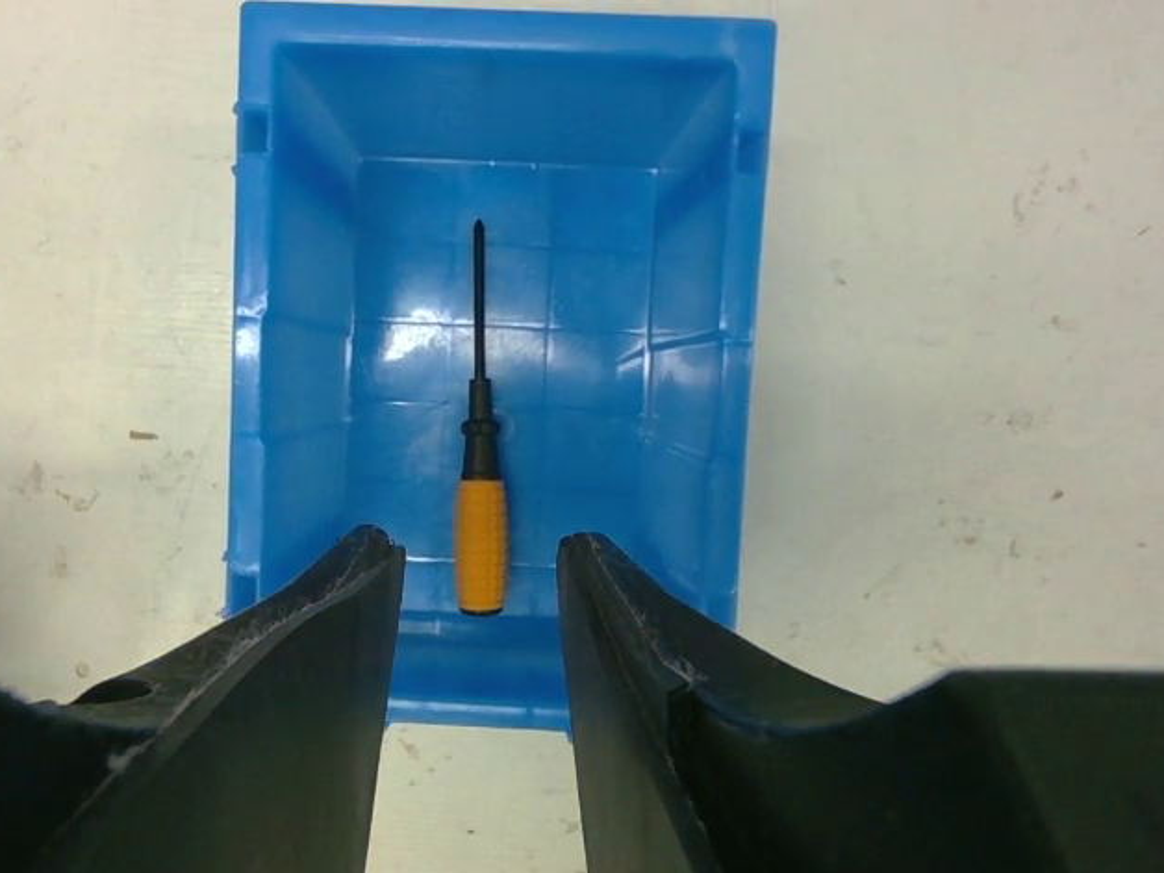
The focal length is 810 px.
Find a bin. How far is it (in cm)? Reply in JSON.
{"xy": [569, 128], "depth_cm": 29.0}
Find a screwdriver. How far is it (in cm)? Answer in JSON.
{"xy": [482, 495], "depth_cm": 32.7}
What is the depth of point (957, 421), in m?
0.341
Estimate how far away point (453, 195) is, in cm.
33.7
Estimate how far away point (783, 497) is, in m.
0.345
